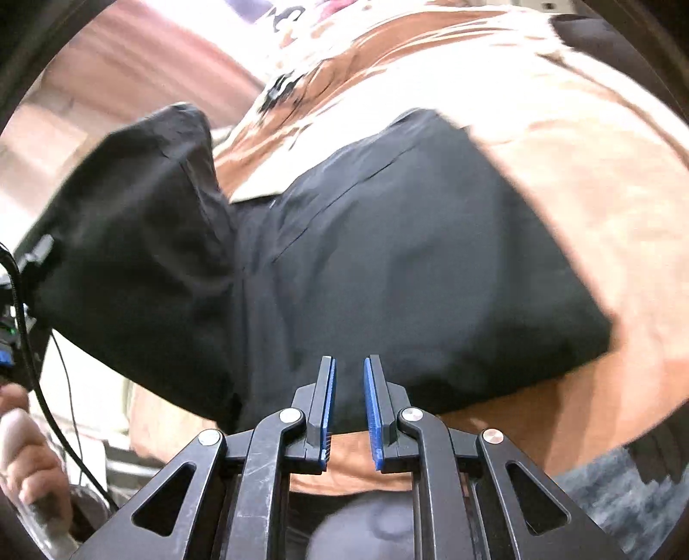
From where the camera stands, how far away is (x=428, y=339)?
0.503 feet

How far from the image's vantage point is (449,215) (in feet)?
0.606

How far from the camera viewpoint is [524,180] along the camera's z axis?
156 mm

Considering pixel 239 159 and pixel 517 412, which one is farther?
pixel 239 159

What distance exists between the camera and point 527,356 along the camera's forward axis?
0.384 ft

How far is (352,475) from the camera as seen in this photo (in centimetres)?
16.4

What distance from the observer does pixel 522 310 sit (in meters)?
0.123

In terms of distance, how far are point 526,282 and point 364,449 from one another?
15.1 cm

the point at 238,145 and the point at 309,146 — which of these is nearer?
the point at 309,146

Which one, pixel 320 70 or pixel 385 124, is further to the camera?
pixel 320 70

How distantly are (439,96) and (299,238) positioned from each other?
10.47 inches

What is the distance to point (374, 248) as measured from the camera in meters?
0.219

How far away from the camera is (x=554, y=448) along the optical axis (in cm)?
9.6

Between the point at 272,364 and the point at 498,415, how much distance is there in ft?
0.642

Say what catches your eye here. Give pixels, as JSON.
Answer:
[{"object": "bed sheet", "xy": [581, 172]}]

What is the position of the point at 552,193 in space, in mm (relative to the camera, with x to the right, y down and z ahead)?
(146, -73, 139)

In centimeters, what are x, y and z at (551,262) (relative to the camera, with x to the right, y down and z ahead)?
(12.2, -2.0, 12.6)

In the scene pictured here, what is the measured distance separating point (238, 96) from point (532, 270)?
1725 mm
